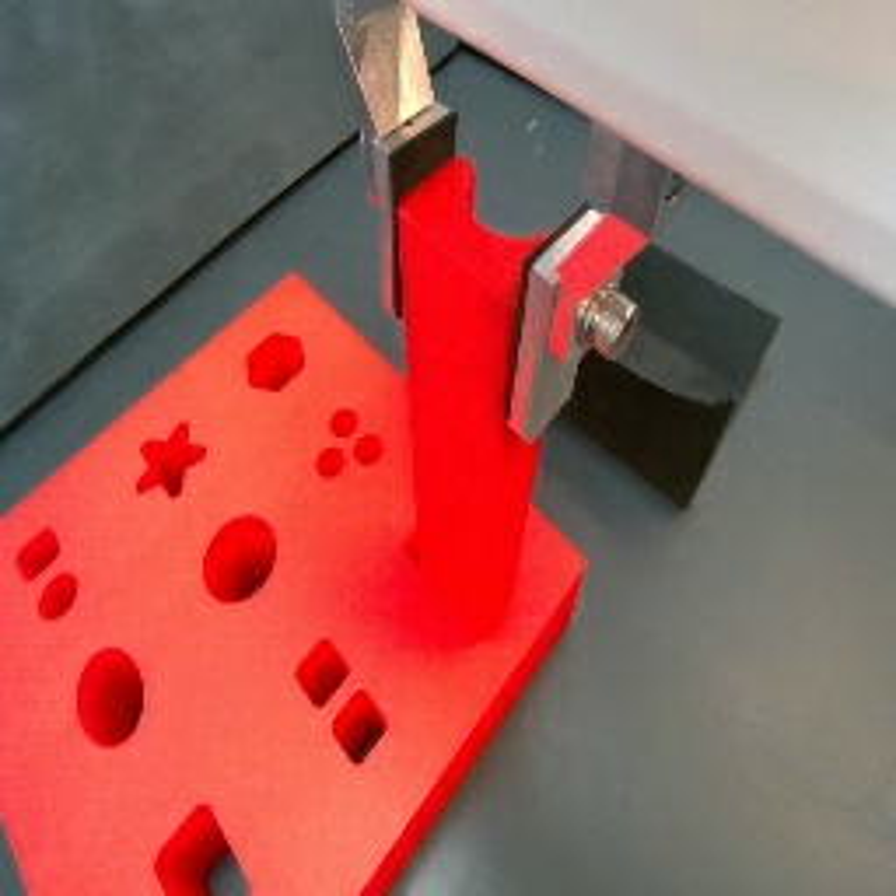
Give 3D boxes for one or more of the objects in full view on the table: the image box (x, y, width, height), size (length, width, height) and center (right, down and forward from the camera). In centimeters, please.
- black block: [564, 245, 213, 263], [10.9, 9.1, 6.3], [13.3, -4.5, 32.9] cm

